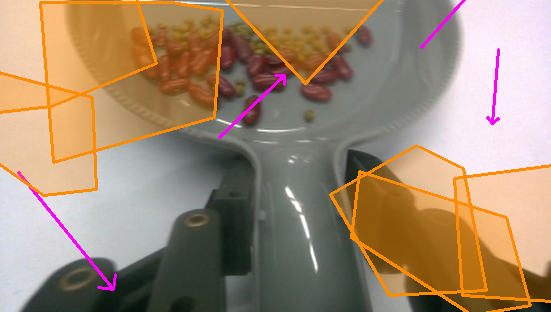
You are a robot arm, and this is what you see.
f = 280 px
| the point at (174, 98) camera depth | 0.125 m |
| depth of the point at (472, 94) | 0.170 m |
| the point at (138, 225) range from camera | 0.124 m |
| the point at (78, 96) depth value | 0.149 m |
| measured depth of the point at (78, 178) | 0.131 m |
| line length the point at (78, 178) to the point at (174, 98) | 0.060 m |
